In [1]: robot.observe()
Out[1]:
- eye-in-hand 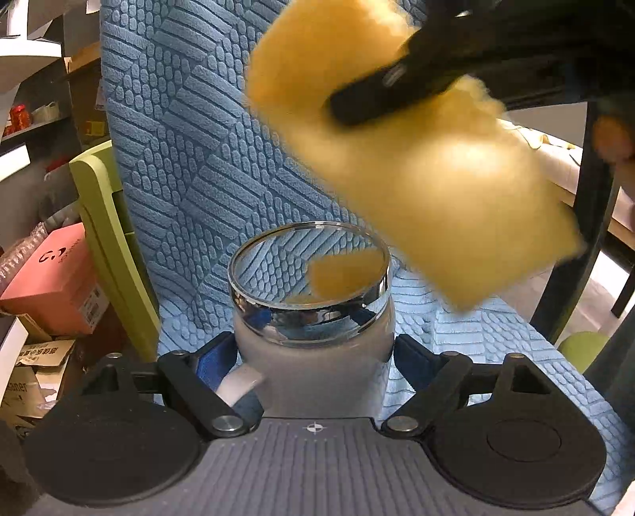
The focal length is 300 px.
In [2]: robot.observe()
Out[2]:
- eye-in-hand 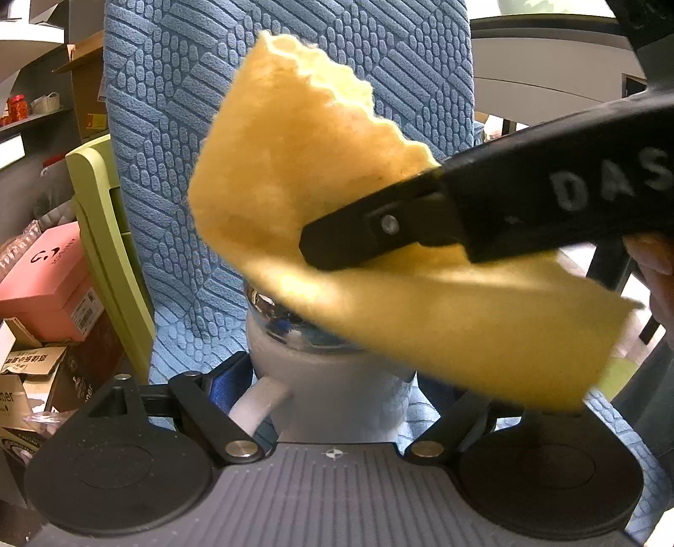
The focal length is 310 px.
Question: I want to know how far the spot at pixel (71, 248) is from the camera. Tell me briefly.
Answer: It's about 482 mm away.

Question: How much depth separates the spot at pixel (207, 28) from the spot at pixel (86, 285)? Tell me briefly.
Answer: The spot at pixel (86, 285) is 287 mm farther back.

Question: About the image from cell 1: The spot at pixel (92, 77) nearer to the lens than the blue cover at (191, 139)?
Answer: Nope.

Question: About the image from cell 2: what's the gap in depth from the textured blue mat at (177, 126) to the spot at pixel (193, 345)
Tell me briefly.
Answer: 49 mm more distance.

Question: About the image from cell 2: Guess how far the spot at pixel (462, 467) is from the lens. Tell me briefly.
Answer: About 53 mm from the camera.

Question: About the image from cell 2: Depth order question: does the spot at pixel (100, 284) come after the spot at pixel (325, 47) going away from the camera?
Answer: Yep.

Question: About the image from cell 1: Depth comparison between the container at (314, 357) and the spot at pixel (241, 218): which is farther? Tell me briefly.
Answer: My answer is the spot at pixel (241, 218).

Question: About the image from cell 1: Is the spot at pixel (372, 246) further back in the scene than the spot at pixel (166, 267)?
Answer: Nope.

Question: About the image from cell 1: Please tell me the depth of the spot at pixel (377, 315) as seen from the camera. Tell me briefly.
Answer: I'd say 112 mm.

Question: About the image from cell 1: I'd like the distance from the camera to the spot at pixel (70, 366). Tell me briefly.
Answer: Approximately 407 mm.

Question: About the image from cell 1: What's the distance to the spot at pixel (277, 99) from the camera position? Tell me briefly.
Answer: It's about 128 mm away.

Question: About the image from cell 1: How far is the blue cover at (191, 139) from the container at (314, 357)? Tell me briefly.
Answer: The distance is about 214 mm.

